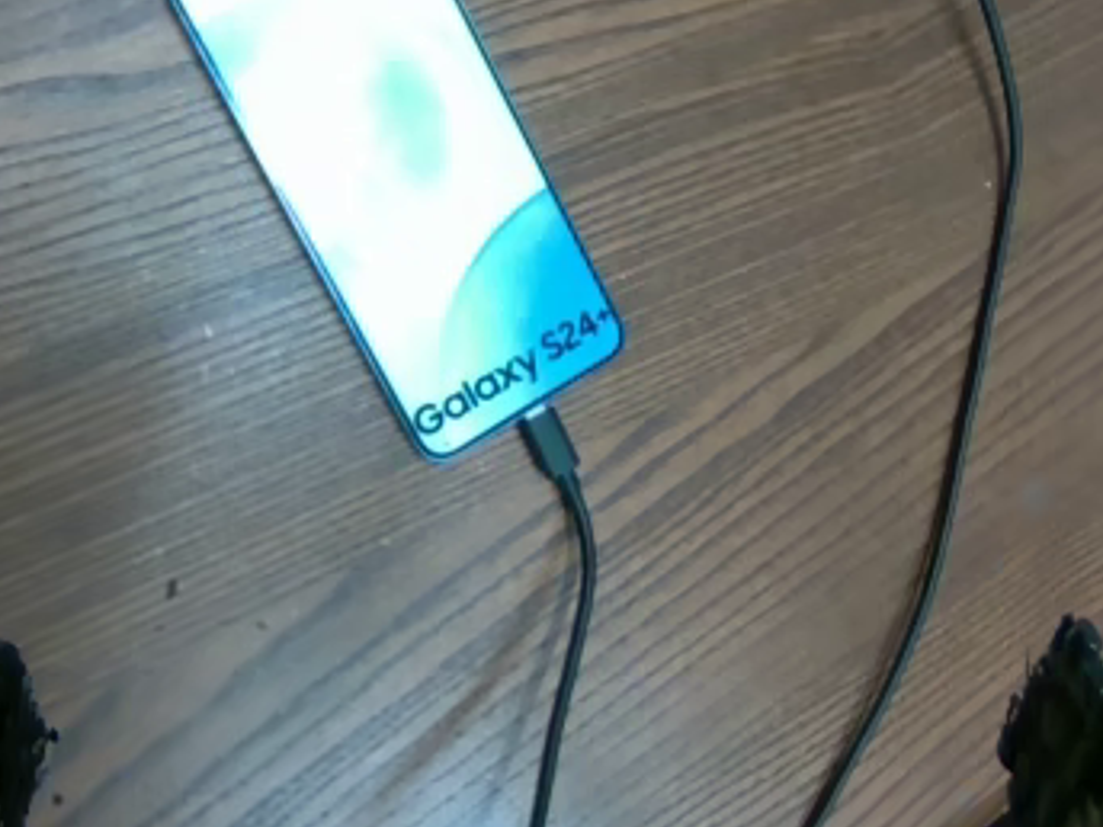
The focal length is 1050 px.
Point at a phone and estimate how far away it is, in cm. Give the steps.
Location: (319, 8)
Opposite edges: (292, 221), (510, 112)
Size in pixels = sqrt((510 - 292)^2 + (221 - 112)^2) = 244 px
Actual size ≈ 7.2 cm
Depth = focal length * actual size / size in pixels = 1050 * 7.2 / 244 = 31.0 cm
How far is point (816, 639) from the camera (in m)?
0.366
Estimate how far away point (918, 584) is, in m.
0.383
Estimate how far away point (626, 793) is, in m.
0.340
